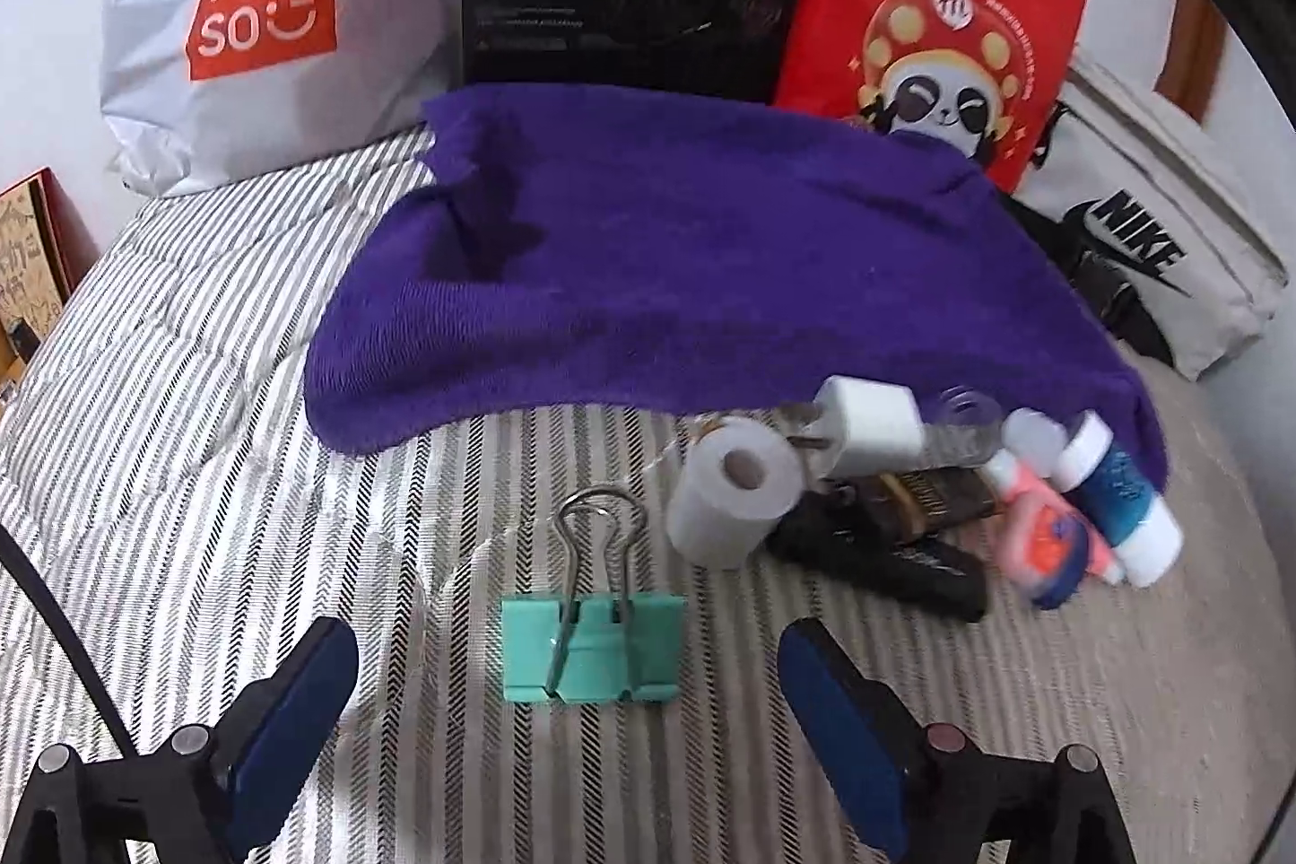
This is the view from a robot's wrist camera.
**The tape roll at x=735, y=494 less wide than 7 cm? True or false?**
True

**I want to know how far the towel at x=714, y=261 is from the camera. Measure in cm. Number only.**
22

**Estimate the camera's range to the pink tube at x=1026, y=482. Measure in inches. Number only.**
6

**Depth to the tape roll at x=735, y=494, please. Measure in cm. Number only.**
12

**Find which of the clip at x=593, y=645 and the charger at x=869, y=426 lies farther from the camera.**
charger

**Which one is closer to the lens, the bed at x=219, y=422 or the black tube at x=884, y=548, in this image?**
black tube

